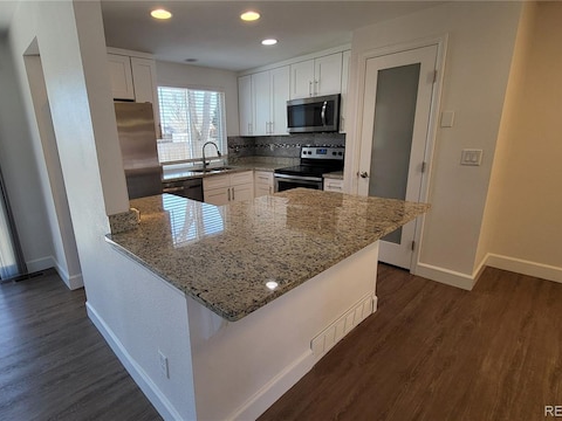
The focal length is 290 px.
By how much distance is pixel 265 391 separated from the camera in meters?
1.47

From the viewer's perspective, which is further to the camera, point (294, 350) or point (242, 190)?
point (242, 190)

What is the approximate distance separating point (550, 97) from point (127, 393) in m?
3.87

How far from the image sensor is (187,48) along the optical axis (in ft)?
10.0

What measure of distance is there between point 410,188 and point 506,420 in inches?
70.5

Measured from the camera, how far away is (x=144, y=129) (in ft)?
9.01

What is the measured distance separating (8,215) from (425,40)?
4.17 m

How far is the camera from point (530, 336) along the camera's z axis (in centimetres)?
219

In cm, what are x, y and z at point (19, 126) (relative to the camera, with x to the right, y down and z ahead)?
(-266, -85, 265)

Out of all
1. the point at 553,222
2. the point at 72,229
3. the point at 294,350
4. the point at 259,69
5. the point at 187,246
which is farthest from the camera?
the point at 259,69

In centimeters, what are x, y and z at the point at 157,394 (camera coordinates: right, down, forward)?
(-64, 94, 143)

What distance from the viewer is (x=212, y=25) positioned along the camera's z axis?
8.02 ft

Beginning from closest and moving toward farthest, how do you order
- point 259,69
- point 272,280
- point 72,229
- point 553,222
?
point 272,280 → point 72,229 → point 553,222 → point 259,69

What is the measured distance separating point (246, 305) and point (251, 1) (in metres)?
2.16

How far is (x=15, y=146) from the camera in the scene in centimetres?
266

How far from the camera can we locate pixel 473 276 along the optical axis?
2770 millimetres

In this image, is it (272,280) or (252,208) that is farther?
(252,208)

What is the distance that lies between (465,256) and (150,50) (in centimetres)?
372

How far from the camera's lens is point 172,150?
12.8ft

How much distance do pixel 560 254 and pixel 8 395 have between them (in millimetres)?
4329

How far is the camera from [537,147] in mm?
2880

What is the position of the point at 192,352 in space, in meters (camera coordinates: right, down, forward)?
(-0.35, 0.56, 1.11)
